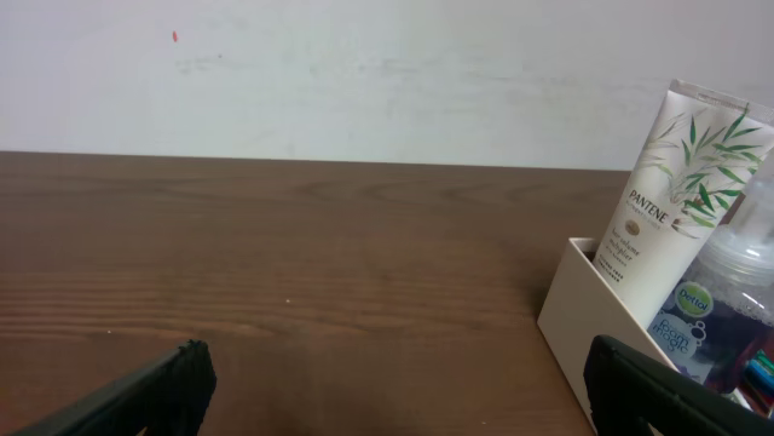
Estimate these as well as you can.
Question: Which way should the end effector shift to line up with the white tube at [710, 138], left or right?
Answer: right

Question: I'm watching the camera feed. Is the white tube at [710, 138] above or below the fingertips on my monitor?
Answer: above

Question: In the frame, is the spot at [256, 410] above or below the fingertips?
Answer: below

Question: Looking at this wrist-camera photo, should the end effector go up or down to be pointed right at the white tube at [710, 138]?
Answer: up

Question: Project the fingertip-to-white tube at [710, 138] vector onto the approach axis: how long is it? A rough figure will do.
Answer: 14 centimeters

